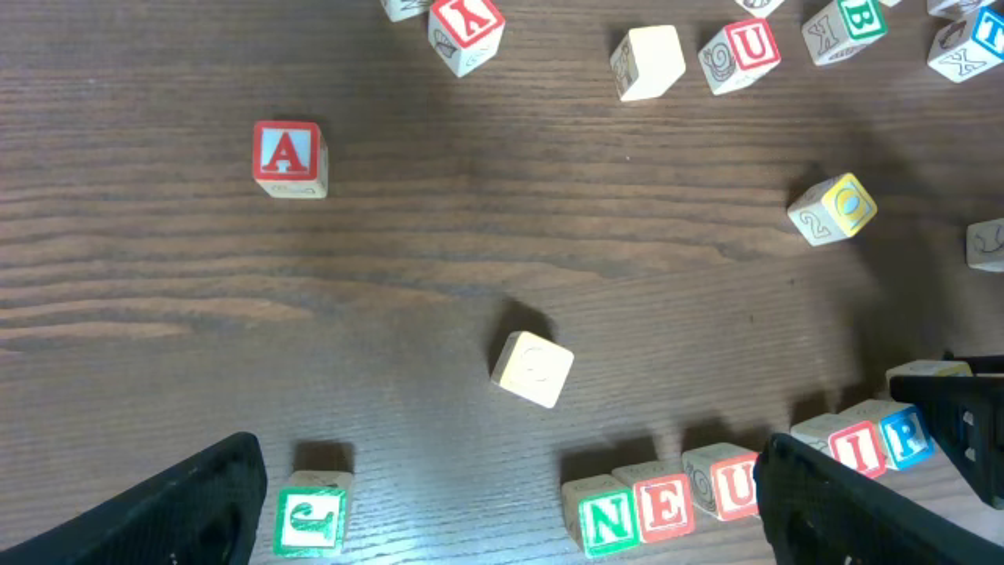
Input: Which direction, left or right, should a viewer glance to move from the green-lettered cube at (316,496) over to the plain cube at (647,60) in this picture?
Output: Right
Input: A curtain is lowered over the photo from its top edge. Which of the green-lettered cube at (316,496) or the plain cube at (647,60) gets covered first?
Output: The plain cube
Input: If the image were flipped so that left becomes right, which side of the green-lettered cube at (316,496) would the plain cube at (647,60) be on, right or left?
Output: Left
